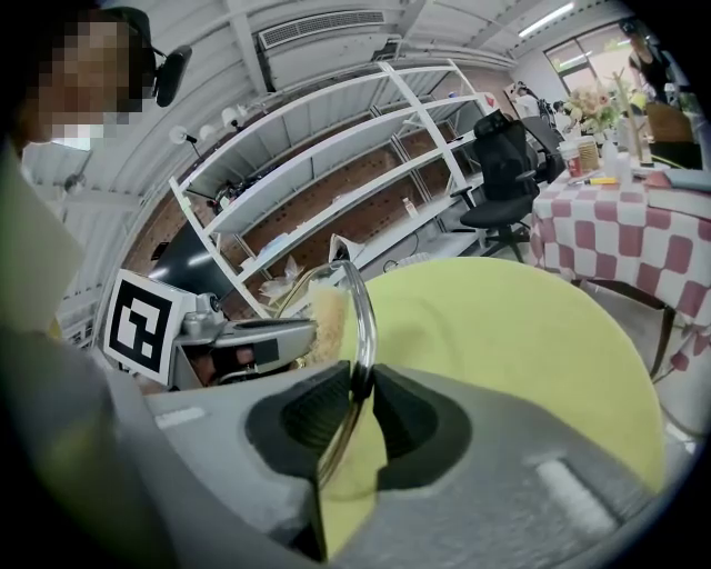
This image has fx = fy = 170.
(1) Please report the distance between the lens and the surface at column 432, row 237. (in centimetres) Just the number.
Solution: 198.1
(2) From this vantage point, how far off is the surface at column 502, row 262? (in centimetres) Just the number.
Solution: 20.0
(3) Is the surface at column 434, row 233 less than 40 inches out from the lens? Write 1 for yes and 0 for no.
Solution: 0
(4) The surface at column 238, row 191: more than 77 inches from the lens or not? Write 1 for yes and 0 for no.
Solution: 0
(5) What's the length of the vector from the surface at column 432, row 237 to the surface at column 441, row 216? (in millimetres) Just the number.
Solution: 297
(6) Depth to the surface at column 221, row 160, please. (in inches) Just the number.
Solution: 35.4
